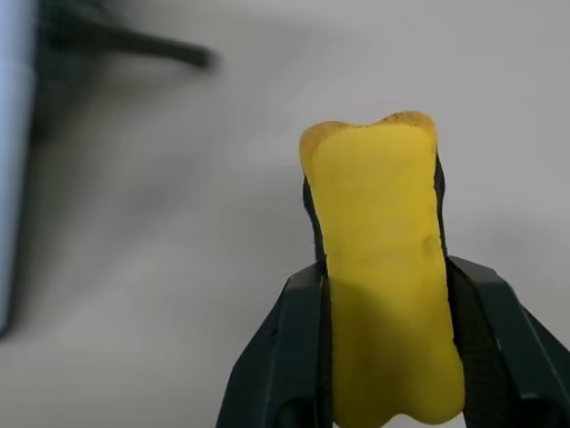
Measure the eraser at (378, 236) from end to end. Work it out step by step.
Real size ≈ 5.9 cm
Opposite edges: (366, 124), (399, 413)
Size in pixels = √((399 − 366)² + (413 − 124)²) = 291 px
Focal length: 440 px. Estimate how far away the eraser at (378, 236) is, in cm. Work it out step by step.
Distance = focal length × real size ÷ size in pixels = 440 × 5.9 ÷ 291 = 8.9 cm
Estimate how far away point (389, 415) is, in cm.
8.3
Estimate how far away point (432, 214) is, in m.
0.09
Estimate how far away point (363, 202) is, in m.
0.09
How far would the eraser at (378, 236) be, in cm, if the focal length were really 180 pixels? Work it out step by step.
Distance = focal length × real size ÷ size in pixels = 180 × 5.9 ÷ 291 = 3.6 cm
